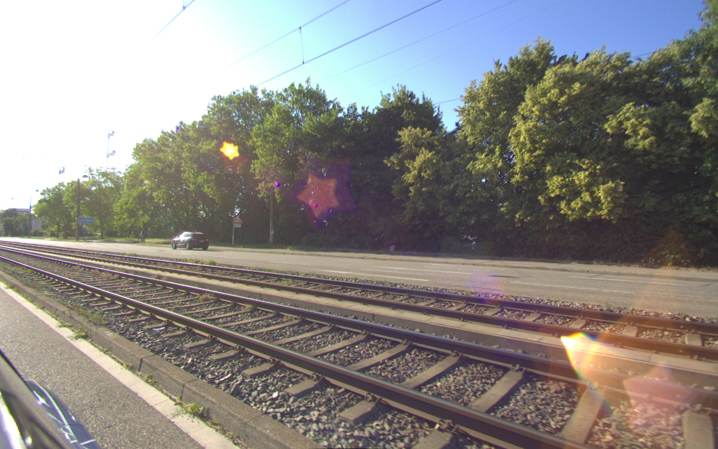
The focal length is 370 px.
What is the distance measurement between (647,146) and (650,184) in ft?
5.79

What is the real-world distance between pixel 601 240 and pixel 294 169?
2465 centimetres

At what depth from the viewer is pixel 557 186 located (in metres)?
18.0

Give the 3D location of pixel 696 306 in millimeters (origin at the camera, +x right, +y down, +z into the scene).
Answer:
(7135, 1681, 7753)

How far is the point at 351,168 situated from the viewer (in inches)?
1134

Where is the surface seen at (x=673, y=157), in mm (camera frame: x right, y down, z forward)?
(13819, -2748, 16101)

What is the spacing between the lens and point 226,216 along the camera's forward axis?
1681 inches

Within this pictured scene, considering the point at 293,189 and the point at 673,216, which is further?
the point at 293,189

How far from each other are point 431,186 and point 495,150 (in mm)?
4239

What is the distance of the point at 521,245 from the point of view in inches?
823

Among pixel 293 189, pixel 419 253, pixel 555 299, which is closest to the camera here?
pixel 555 299

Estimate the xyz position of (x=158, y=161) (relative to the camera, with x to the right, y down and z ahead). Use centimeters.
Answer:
(-2760, -854, 5275)

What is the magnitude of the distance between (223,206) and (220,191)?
8.28 feet

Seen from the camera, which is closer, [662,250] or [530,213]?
[662,250]

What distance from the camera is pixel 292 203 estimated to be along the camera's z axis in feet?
132

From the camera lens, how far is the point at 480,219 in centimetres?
2257

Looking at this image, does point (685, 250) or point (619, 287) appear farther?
point (685, 250)

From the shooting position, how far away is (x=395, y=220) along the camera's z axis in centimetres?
2614

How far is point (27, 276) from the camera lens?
12951mm

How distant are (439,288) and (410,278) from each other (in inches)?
105

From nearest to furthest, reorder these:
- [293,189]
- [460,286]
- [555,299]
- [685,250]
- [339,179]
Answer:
[555,299] < [460,286] < [685,250] < [339,179] < [293,189]

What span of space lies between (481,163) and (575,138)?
15.5 ft

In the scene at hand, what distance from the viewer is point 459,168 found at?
77.9 feet
